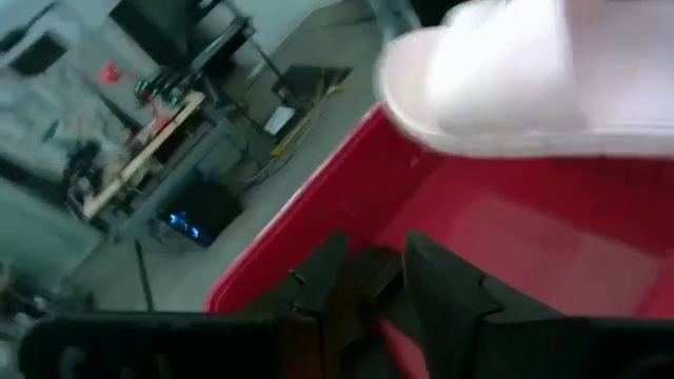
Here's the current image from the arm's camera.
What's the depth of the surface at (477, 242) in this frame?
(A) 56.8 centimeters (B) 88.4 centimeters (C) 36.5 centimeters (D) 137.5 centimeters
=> (A) 56.8 centimeters
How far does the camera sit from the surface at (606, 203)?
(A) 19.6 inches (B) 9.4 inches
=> (A) 19.6 inches
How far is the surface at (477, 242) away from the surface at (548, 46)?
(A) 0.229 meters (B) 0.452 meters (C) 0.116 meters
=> (B) 0.452 meters
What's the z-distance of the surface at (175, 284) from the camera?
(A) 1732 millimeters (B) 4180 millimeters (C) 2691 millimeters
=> (C) 2691 millimeters
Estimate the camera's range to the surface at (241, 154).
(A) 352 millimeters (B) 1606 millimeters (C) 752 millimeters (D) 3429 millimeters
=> (D) 3429 millimeters
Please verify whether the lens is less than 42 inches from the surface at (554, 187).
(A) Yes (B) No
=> (A) Yes
